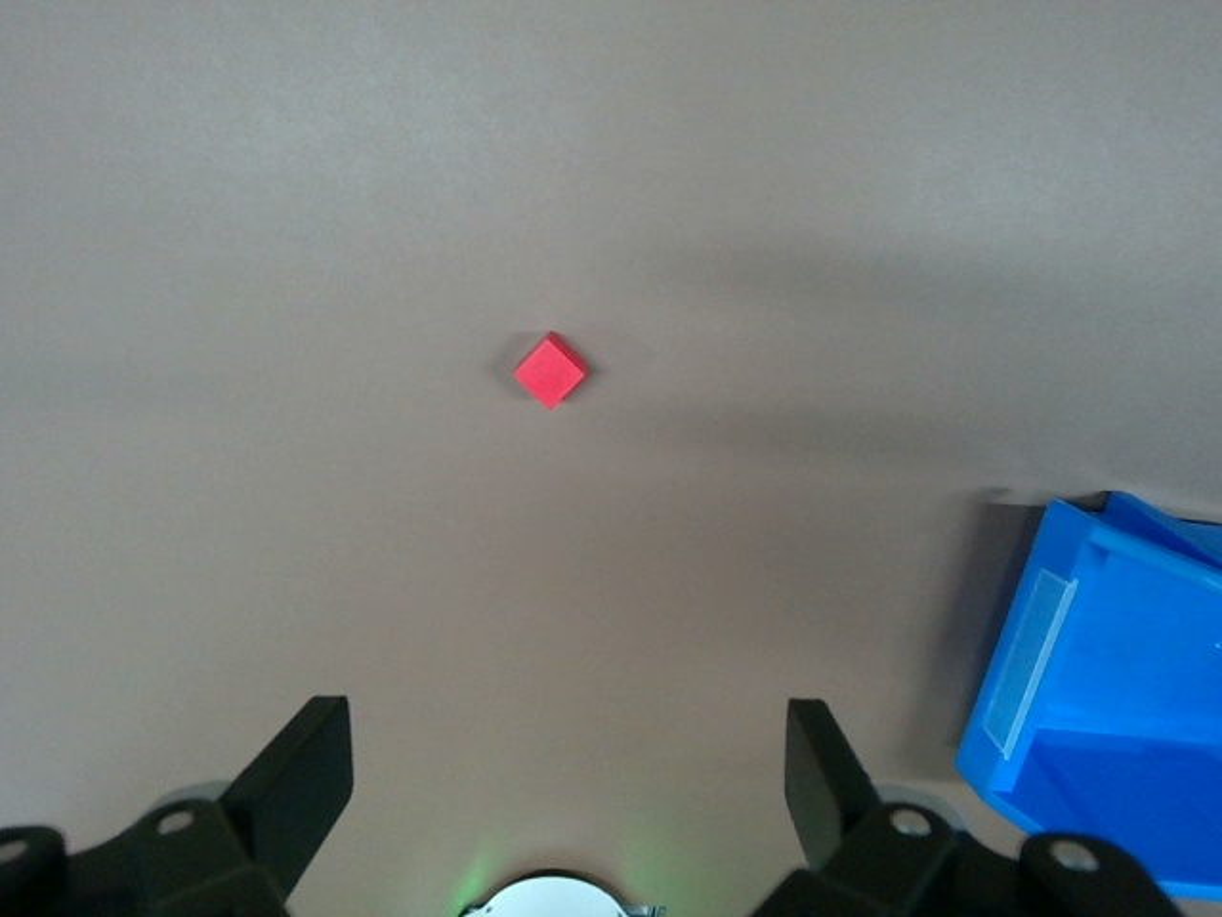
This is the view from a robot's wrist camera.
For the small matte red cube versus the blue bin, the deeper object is the blue bin.
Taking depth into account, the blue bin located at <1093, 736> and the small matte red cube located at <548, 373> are 22 in apart.
